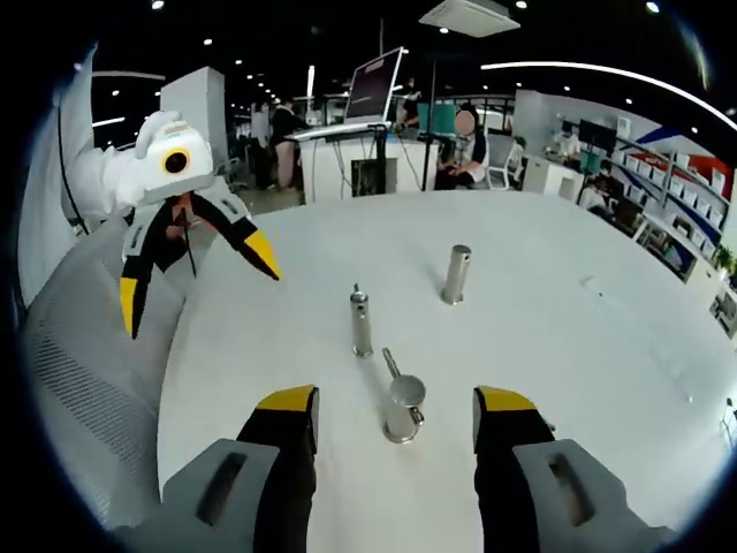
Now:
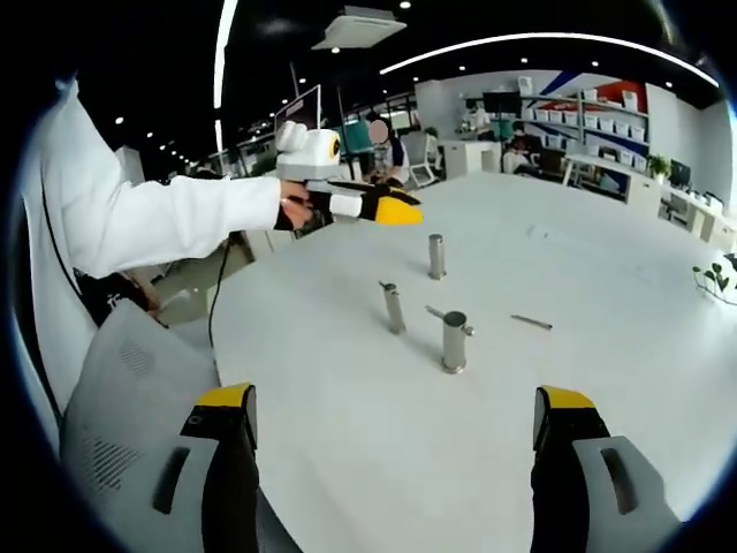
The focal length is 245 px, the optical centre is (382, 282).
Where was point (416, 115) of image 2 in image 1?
[510, 120]
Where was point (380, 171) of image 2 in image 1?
[457, 161]
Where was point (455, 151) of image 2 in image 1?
[537, 168]
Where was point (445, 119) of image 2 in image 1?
[537, 133]
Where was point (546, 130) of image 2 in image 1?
[631, 180]
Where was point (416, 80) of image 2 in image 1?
[519, 85]
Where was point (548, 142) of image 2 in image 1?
[630, 192]
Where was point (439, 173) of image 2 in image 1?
[515, 184]
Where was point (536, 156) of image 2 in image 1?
[614, 201]
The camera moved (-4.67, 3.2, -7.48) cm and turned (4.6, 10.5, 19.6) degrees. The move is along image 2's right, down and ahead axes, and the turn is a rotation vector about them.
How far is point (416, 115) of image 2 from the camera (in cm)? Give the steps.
Same point in image 1: (510, 120)
Lens distortion: too large to triangulate
Depth by eye ≈ 477.8 cm
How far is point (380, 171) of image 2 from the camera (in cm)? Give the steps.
Same point in image 1: (457, 161)
Lens distortion: too large to triangulate
Depth by eye ≈ 231.5 cm
